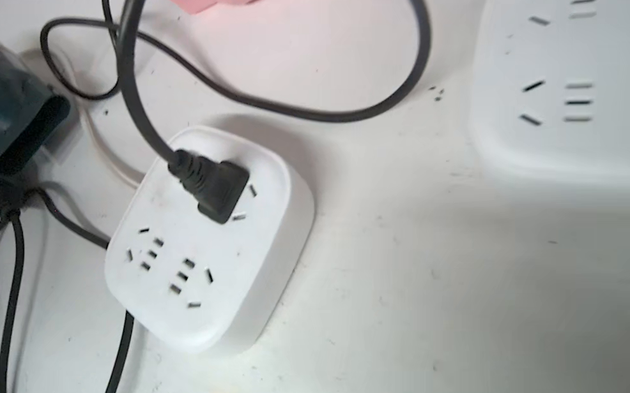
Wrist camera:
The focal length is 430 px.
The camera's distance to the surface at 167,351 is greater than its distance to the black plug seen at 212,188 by 3.4 centimeters.
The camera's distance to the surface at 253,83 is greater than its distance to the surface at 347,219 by 5.8 centimeters.
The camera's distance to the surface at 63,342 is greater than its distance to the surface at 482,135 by 9.2 centimeters.
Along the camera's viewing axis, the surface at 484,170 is 18.8 centimeters out.
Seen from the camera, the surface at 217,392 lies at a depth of 20.7 centimeters.
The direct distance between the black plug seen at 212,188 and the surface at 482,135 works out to 11.4 centimeters.
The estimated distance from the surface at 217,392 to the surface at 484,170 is 15.5 centimeters.
